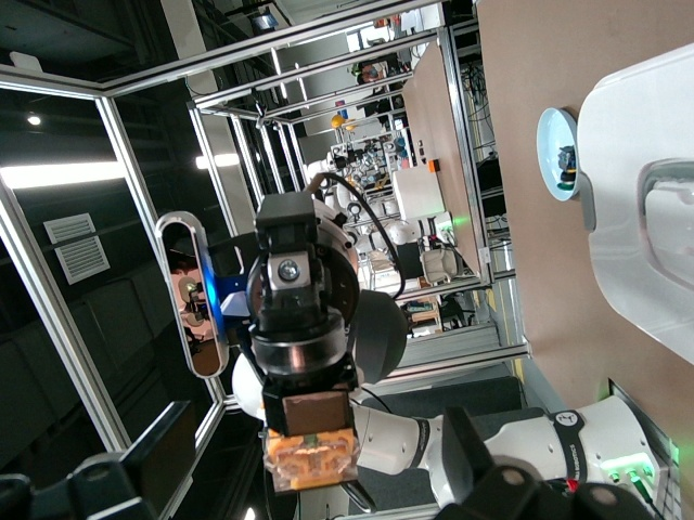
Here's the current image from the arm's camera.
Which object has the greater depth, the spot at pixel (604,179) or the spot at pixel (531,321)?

the spot at pixel (531,321)

